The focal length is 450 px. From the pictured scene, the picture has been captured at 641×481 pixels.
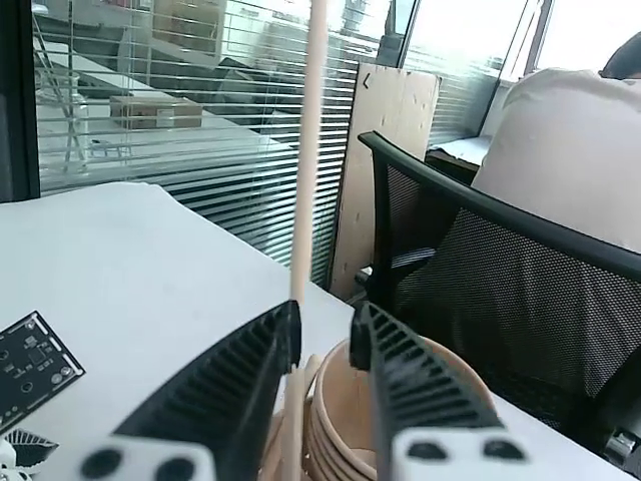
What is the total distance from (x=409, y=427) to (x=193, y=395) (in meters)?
0.043

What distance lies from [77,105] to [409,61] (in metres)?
0.993

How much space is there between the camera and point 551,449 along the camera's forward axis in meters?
0.421

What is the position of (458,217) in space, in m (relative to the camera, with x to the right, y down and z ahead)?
(0.200, -0.024, 0.634)

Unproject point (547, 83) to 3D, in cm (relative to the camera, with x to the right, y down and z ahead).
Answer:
(39.2, -25.5, 77.1)

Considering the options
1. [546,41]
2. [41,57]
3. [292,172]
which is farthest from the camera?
[546,41]

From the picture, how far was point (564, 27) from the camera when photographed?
6.750 feet

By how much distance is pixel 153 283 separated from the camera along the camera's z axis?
0.524 m

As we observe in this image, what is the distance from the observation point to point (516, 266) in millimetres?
597

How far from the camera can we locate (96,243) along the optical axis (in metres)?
0.575

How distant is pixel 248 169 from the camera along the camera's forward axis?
1.037 meters

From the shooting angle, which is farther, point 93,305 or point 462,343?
point 462,343

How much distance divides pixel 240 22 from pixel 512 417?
813 mm

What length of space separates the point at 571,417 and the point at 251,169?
30.02 inches

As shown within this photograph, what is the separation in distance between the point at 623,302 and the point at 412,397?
0.570 meters

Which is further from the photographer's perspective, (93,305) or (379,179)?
(379,179)

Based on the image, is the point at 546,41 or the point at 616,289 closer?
the point at 616,289

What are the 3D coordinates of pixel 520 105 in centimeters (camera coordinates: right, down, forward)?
(35.4, -22.3, 78.8)

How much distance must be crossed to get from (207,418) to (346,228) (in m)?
1.097

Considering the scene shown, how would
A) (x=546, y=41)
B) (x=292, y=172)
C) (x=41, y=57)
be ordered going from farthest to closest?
(x=546, y=41)
(x=292, y=172)
(x=41, y=57)

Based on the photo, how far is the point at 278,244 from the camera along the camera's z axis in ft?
3.941

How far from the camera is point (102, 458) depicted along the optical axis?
0.075 metres

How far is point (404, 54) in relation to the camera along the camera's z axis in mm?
1323
